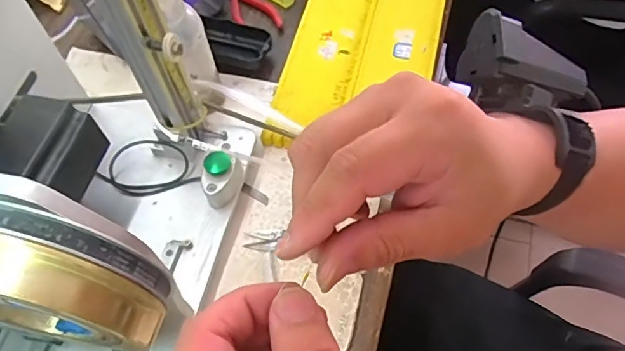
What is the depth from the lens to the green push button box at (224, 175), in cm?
44.1
